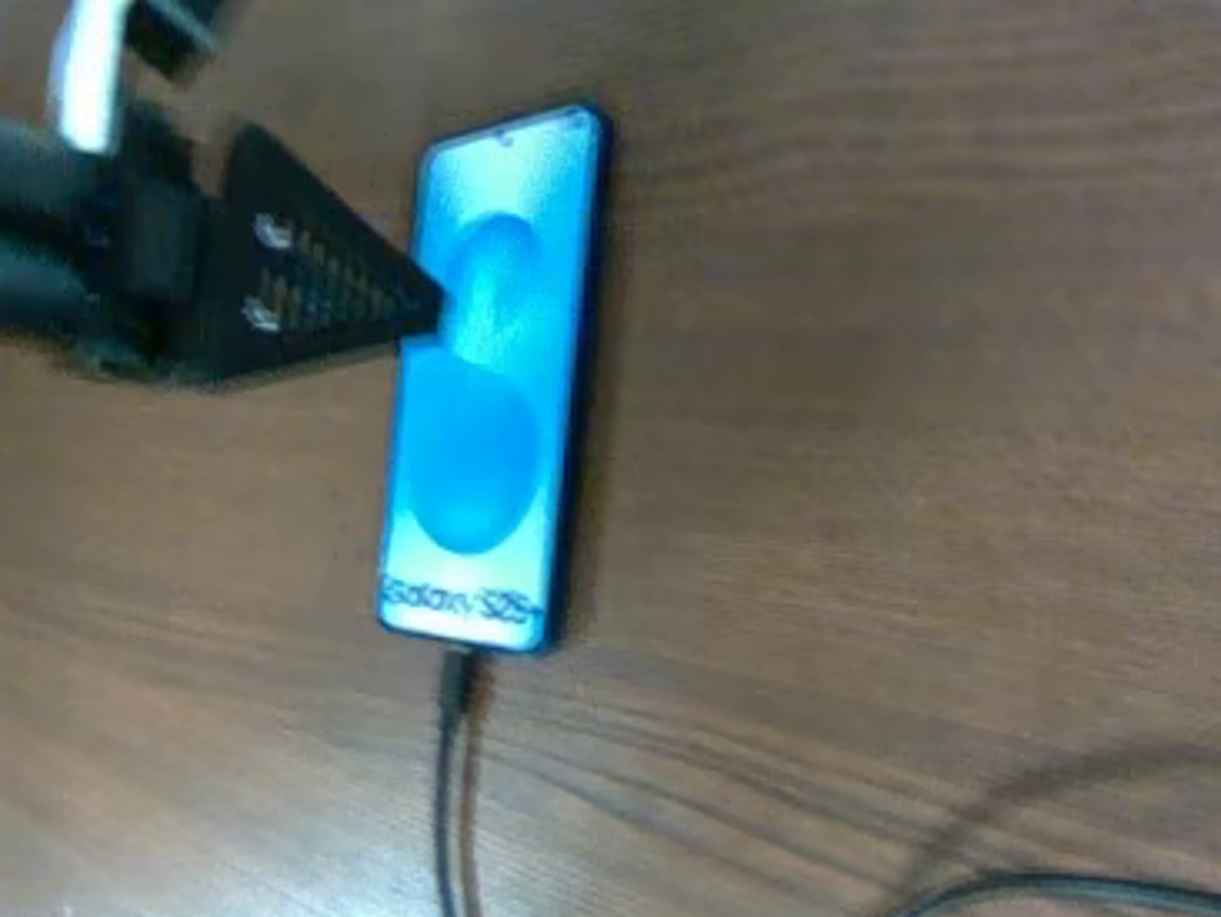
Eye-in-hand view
max dimension of the phone near <508, 181> - 6.2 inches
distance from camera to the phone near <508, 181> - 12.9 inches
